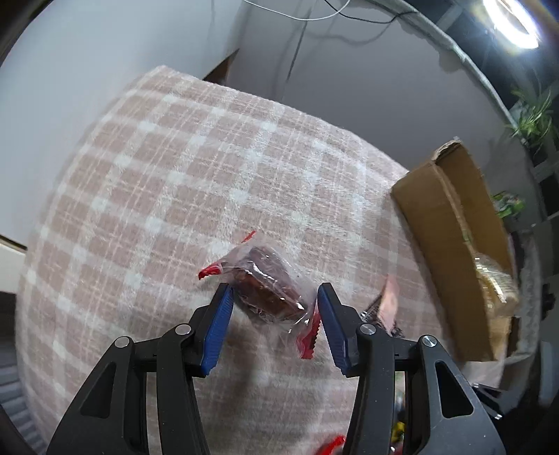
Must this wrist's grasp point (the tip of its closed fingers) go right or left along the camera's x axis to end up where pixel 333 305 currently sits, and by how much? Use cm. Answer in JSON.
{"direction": "right", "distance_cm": 2.7}

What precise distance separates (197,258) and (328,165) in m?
0.133

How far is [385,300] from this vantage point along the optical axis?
0.145m

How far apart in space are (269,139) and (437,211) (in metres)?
0.161

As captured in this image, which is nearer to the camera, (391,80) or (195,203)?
(195,203)

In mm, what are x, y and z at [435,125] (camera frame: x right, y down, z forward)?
(486, -326, 458)

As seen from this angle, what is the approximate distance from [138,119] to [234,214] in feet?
0.416

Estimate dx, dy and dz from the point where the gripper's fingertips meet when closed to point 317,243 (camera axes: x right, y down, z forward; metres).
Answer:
(0.031, -0.027, 0.026)

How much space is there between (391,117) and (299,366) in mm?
664

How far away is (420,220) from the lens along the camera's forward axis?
0.173m

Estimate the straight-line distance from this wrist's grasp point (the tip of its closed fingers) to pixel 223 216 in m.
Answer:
0.059

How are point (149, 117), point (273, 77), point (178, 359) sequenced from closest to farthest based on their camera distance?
point (178, 359) < point (149, 117) < point (273, 77)

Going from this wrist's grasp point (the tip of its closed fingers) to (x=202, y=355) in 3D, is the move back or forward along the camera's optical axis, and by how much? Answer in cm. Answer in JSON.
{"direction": "back", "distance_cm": 6.7}

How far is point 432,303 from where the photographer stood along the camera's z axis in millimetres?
176

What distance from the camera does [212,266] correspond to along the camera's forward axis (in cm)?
12.2

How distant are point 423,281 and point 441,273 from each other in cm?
2.1

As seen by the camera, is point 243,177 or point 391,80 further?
point 391,80

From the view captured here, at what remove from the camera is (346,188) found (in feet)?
0.583

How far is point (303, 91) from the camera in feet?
1.723

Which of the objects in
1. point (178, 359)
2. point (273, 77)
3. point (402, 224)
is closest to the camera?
point (178, 359)

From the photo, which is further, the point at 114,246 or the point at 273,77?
the point at 273,77

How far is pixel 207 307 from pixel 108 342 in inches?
3.34

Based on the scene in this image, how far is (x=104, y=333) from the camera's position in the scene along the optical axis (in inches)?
3.70

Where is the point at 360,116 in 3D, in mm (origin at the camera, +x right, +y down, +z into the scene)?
(255, -350, 545)

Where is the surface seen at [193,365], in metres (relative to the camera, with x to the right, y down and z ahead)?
(-0.028, 0.045, 0.059)

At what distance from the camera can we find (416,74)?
34.7cm

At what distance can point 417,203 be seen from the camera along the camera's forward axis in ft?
0.554
